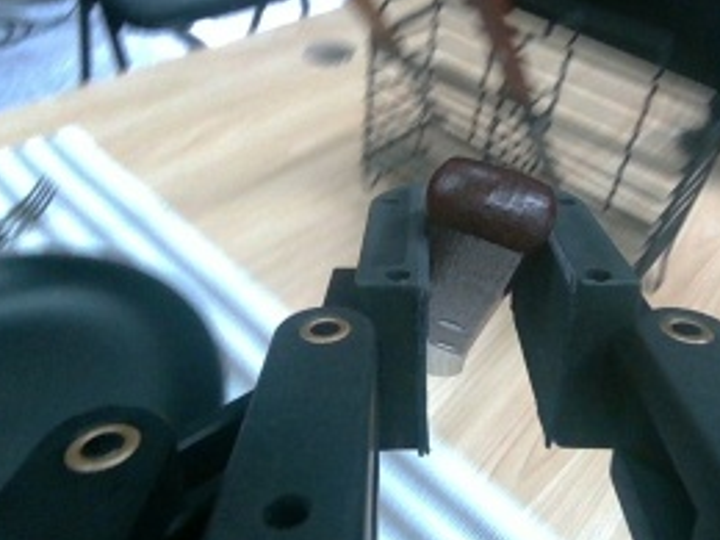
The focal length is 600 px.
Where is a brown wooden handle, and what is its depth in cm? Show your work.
Location: (491, 203)
Opposite edges: (429, 182), (552, 223)
Span in pixels = sqrt((552 - 429)^2 + (223 - 182)^2) = 130 px
Physical span ≈ 1.9 cm
Depth = focal length * physical span / span in pixels = 600 * 1.9 / 130 = 8.8 cm
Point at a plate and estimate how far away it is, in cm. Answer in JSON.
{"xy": [6, 344], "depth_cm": 30.4}
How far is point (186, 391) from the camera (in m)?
0.287
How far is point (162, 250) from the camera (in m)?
0.381
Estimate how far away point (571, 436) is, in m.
0.084
